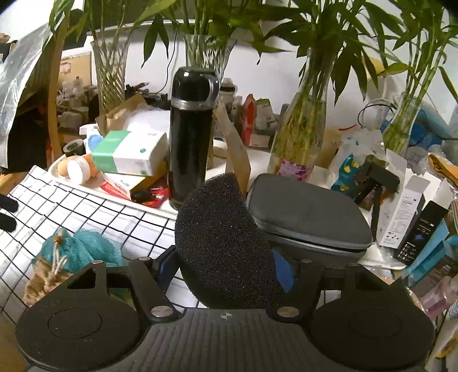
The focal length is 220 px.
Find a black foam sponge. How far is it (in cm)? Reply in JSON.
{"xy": [226, 259], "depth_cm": 12.4}
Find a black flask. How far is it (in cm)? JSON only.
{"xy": [194, 87], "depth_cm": 24.7}
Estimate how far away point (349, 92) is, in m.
0.721
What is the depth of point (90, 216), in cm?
34.2
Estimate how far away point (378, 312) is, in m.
0.047
